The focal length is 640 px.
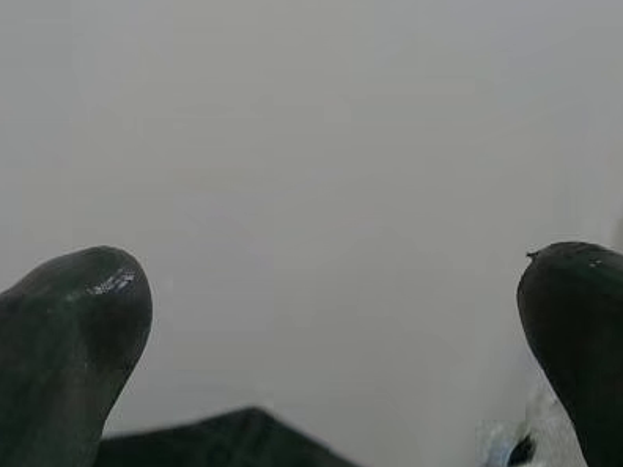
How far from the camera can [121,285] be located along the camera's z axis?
8.6 centimetres

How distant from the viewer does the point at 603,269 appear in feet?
0.28

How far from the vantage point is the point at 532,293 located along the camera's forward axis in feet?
0.33

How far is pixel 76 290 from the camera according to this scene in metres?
0.08

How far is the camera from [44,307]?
70 mm

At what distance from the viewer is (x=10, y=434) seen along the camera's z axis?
0.06m

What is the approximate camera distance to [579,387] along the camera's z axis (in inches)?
3.40
